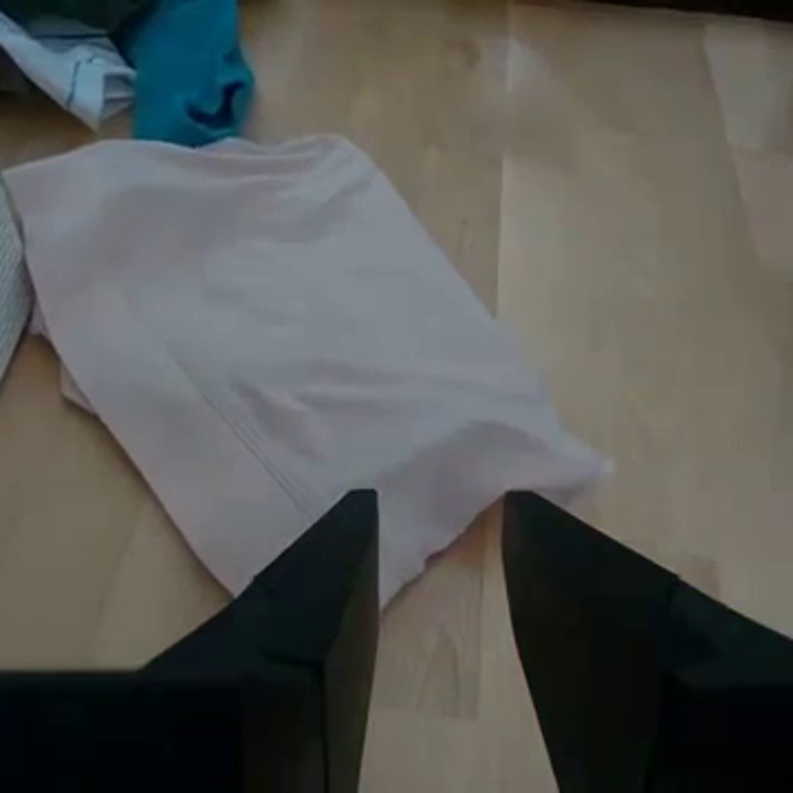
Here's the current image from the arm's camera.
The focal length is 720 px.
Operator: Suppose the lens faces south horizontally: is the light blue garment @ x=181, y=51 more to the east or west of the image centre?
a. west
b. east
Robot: b. east
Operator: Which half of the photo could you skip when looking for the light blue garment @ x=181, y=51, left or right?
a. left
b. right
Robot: b. right
